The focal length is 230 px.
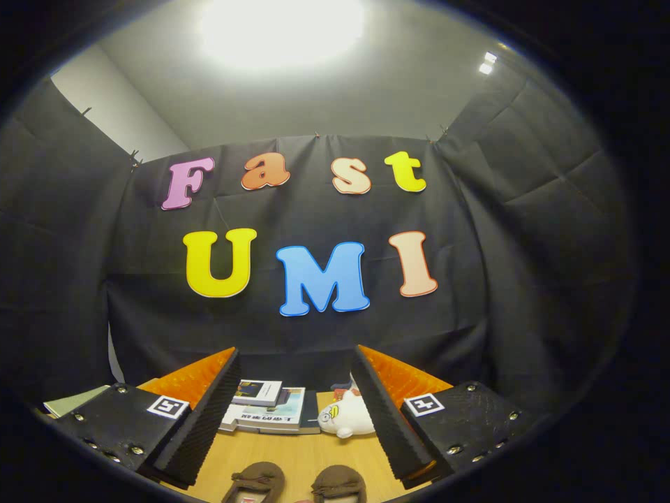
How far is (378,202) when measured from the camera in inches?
40.14

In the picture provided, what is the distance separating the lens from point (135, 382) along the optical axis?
61.3 centimetres

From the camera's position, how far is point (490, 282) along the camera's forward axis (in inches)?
33.35

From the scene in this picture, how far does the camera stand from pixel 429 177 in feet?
3.592

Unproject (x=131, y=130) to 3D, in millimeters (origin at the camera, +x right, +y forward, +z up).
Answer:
(-1807, 1177, 1370)

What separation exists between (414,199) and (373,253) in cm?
39.2

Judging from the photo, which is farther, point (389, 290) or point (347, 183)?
point (347, 183)

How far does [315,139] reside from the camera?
1.122 m

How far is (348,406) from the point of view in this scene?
0.417 m

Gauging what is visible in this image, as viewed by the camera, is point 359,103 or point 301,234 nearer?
point 301,234

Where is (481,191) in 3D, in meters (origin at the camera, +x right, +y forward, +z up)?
(0.732, 0.917, 0.334)

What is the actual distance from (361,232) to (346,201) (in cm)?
17.6

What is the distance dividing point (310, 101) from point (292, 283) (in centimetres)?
220.1

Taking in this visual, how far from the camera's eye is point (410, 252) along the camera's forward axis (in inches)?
37.34

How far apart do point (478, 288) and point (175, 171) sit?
5.464 ft

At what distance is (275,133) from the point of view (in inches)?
91.23

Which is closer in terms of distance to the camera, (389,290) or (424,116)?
(389,290)
